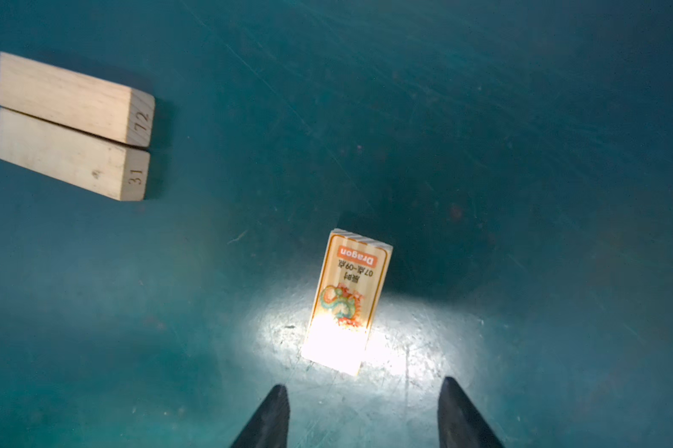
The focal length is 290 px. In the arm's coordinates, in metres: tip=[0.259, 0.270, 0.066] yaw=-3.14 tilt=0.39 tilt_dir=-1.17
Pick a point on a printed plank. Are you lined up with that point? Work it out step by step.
Printed plank: at (349, 301)
Spot straight below the gripper: (363, 340)
Offset right in the image ≈ -0.006 m
Offset up in the image ≈ 0.017 m
Image right, in the arm's axes = (cos(yaw), sin(yaw)) = (cos(-3.14), sin(-3.14)) = (-1.000, -0.002)
Image up, in the arm's axes = (-sin(yaw), cos(yaw)) = (0.002, -1.000)
Move = offset right × image right + offset up × image up = -0.006 × (-1.000, -0.002) + 0.017 × (0.002, -1.000) = (0.006, -0.017) m
Target = tip + move = (0.259, 0.270) + (0.006, -0.017) = (0.265, 0.253) m
Distance to move = √(0.006² + (-0.017)²) = 0.018 m
Lined up (within 0.02 m)? 0.018 < 0.02, so yes
